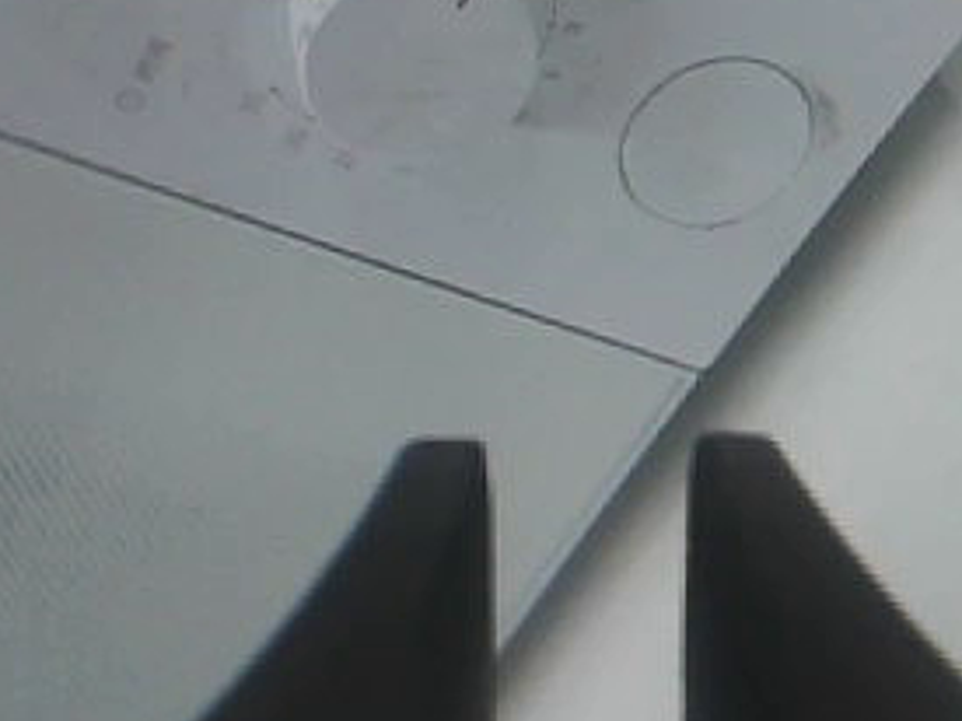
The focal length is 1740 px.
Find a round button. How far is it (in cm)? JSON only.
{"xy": [718, 138], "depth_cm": 30.4}
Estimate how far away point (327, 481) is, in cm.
33.4
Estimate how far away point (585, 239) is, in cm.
31.1
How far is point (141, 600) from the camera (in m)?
0.339
